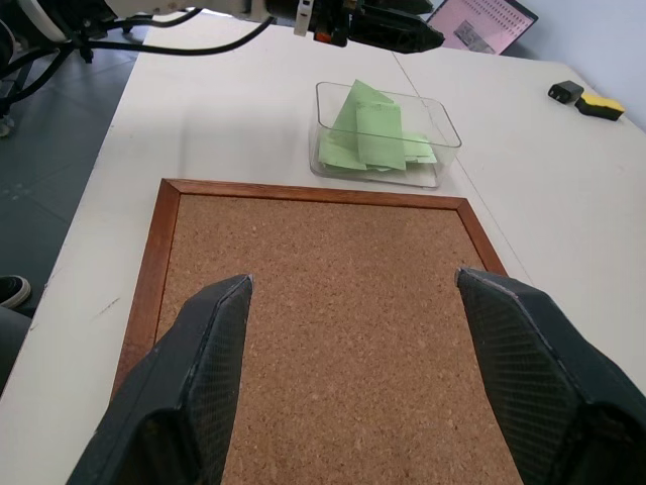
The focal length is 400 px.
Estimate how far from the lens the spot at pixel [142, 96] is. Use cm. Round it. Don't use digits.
forty-four centimetres

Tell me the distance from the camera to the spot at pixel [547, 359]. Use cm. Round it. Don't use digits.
six centimetres

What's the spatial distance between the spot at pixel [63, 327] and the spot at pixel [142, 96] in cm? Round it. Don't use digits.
thirty centimetres

